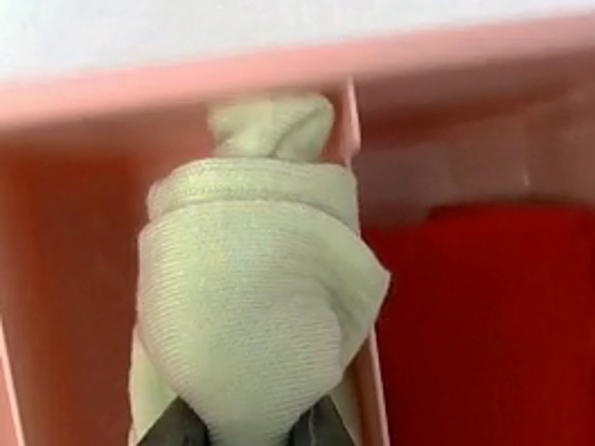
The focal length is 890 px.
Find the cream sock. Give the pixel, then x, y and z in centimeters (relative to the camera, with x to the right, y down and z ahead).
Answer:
(249, 302), at (-0.7, 1.1, 12.3)

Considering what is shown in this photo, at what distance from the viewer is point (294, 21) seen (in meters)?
0.210

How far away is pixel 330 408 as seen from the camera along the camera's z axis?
12.9 cm

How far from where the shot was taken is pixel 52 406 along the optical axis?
18.3 centimetres

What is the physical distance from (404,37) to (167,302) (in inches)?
2.05

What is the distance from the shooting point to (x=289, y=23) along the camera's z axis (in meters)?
0.210

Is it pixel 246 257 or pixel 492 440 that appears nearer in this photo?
pixel 246 257

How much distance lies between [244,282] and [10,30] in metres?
0.108

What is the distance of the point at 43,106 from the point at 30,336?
69 millimetres

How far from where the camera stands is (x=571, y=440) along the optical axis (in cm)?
17.7

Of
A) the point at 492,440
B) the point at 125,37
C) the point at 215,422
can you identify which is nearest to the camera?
the point at 215,422

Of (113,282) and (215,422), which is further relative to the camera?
(113,282)

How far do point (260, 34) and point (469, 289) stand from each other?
79 mm

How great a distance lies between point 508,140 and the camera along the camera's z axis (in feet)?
0.696

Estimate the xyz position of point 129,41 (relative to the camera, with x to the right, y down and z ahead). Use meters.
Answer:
(-0.038, -0.041, 0.204)

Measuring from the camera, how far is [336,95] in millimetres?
139

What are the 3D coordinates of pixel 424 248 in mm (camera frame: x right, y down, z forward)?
(24, 5, 169)

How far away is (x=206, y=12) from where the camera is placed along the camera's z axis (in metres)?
0.207
